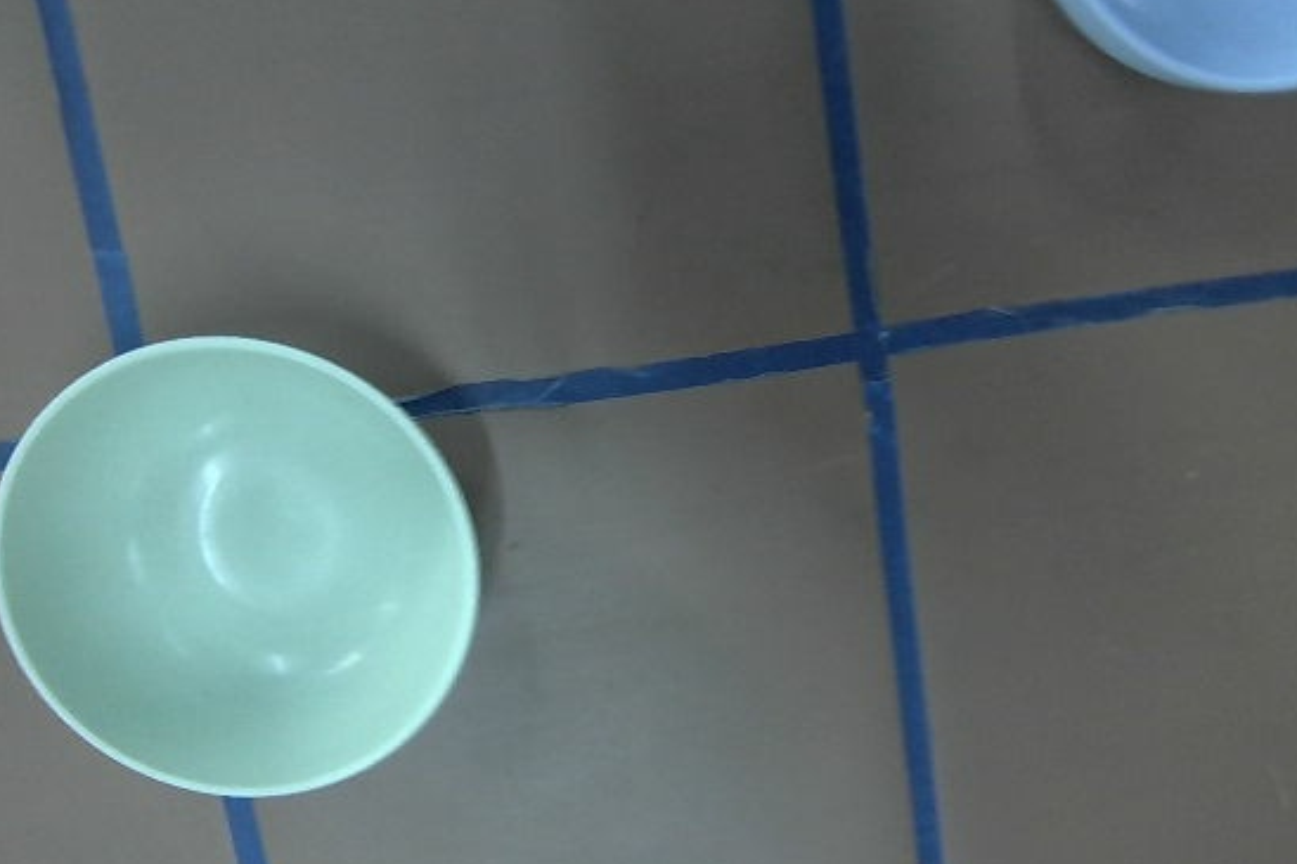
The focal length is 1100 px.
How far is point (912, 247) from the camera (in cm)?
37.0
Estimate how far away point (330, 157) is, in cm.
34.8
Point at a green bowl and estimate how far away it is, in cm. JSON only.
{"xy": [235, 564], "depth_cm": 35.8}
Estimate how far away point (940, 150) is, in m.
0.36
